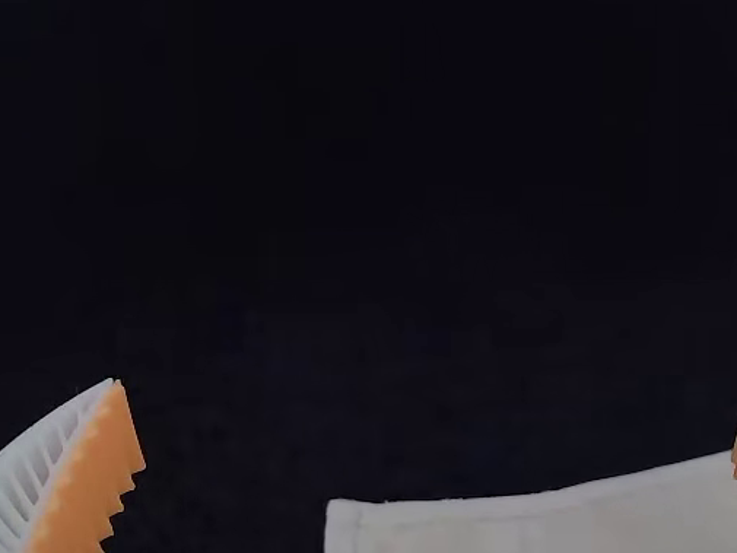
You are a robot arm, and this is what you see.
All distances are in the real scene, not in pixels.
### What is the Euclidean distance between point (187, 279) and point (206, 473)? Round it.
0.10 metres

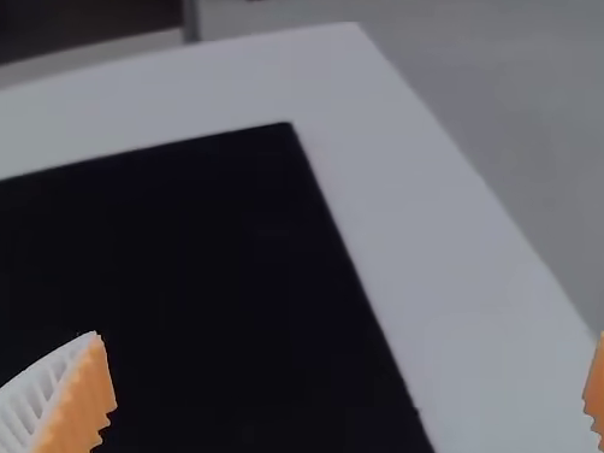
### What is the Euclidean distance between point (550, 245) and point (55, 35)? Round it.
1.40 metres

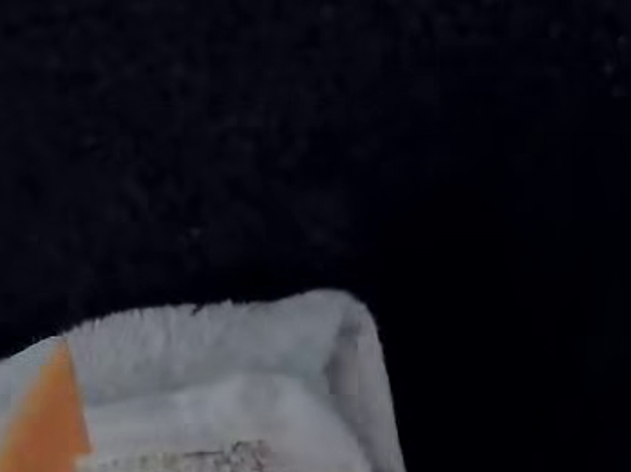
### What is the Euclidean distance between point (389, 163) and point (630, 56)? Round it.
0.04 metres

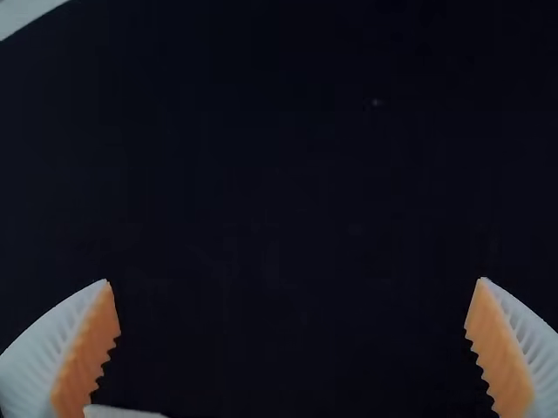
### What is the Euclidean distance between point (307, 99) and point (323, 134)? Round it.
0.04 metres

